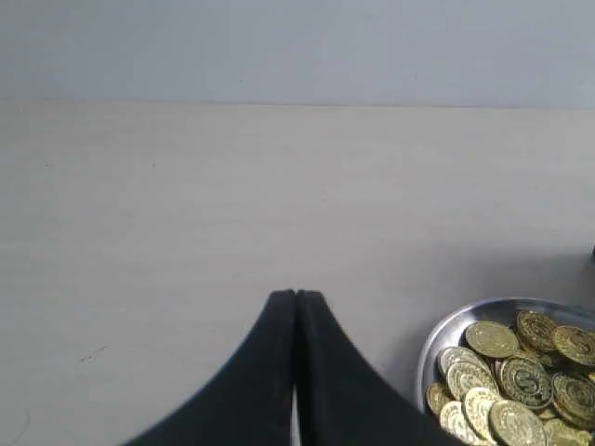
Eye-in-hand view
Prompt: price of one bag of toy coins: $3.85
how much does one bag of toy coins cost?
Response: one bag of toy coins costs $3.85.

Prompt: I wonder if point [257, 76] is further away from the camera than point [221, 246]. Yes or no?
Response: yes

Prompt: Assess if point [499, 253] is at a larger distance from the camera than the plate at [448, 331]. Yes or no?
Response: yes

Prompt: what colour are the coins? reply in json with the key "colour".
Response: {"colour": "gold"}

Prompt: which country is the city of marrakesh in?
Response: morocco

Prompt: From the camera, how far is point [310, 285]? Report lengths in centimeters. No need to be exact. Digits only.
Response: 37

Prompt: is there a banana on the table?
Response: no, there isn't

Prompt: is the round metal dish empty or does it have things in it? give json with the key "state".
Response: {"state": "has things in it"}

Prompt: Estimate depth: point [459, 79]. Report lengths in centimeters. No need to be exact. Digits only.
Response: 68

